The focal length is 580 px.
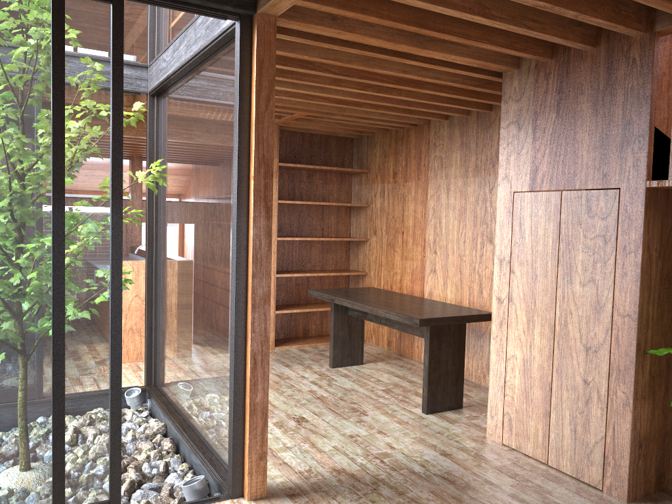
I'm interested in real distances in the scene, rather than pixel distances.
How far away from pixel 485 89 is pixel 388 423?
7.83 feet

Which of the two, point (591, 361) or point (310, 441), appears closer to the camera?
point (591, 361)

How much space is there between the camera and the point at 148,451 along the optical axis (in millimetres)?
3590

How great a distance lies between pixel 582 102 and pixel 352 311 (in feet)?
9.30

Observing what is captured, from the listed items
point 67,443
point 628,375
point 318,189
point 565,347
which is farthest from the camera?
point 318,189

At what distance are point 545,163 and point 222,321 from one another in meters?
2.01

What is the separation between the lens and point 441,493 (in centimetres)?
293

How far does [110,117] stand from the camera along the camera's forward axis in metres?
2.45

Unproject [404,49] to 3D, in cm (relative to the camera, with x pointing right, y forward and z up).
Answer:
(32, 315, 112)

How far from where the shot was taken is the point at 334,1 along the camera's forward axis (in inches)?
101

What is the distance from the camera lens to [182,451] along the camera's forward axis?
11.9 ft

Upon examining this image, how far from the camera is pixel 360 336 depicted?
546 centimetres

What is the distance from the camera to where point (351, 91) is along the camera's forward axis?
14.6ft

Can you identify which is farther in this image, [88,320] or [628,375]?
[628,375]

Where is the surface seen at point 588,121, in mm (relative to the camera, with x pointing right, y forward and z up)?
(1279, 3065, 707)

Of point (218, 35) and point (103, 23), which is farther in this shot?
point (218, 35)

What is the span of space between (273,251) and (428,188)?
1.67 metres

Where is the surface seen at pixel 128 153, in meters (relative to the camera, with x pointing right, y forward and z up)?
(-2.75, 7.38, 1.29)

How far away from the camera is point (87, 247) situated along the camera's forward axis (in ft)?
8.00

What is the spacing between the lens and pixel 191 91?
144 inches

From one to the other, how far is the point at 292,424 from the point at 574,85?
2676 mm

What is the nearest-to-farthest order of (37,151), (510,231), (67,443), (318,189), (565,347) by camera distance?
(37,151), (67,443), (565,347), (510,231), (318,189)

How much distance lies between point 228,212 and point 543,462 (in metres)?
2.26
